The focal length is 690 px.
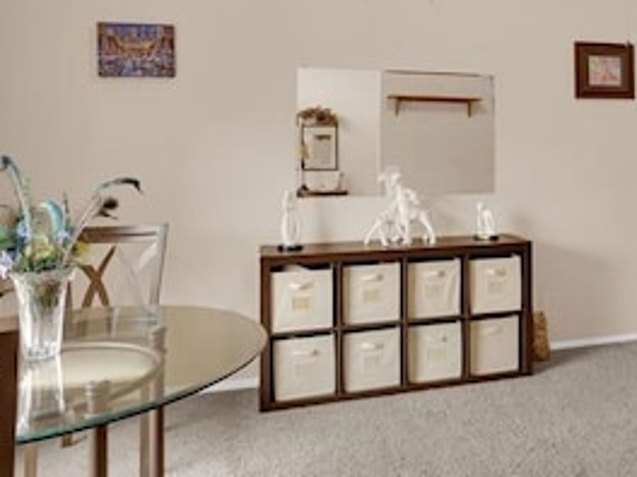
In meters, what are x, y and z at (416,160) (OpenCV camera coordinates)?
(0.58, -0.46, 4.02)

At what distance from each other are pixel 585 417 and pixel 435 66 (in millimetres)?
2099

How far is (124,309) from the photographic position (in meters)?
2.66

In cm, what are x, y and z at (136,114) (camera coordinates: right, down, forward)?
(-90, -66, 383)

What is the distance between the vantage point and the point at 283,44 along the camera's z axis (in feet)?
12.6

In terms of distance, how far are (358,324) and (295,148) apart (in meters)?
1.03

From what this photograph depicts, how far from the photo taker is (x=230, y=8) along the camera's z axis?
380cm

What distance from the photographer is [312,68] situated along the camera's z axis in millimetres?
3886

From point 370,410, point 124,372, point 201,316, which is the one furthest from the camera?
point 370,410

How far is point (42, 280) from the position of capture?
2042mm

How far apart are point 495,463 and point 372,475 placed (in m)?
0.48

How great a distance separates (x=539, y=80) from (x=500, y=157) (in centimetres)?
55

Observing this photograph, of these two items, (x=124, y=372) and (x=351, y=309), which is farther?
(x=351, y=309)

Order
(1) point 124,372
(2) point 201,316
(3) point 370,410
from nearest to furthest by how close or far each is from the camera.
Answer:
(1) point 124,372 → (2) point 201,316 → (3) point 370,410

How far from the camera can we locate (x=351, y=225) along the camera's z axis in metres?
4.02

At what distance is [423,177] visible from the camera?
13.2 ft

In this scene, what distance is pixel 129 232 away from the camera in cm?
301

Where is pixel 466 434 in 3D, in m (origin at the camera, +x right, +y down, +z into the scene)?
(0.67, 0.86, 3.10)

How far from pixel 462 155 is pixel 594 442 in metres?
1.81

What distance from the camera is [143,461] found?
2.73 metres

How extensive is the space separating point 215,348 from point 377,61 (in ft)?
7.52

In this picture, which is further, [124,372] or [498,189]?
[498,189]
